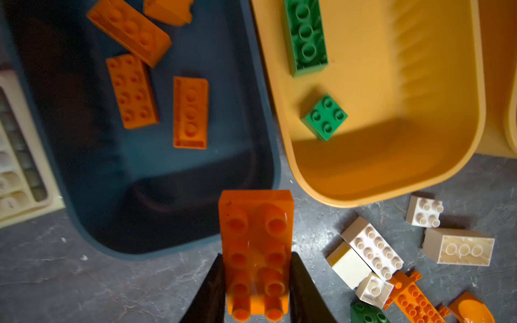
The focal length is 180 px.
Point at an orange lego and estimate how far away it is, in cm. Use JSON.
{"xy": [255, 224], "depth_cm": 7.6}
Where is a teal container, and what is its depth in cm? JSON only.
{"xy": [168, 179], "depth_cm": 19.8}
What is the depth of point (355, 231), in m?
0.207
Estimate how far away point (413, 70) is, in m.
0.184
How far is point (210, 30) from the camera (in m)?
0.183
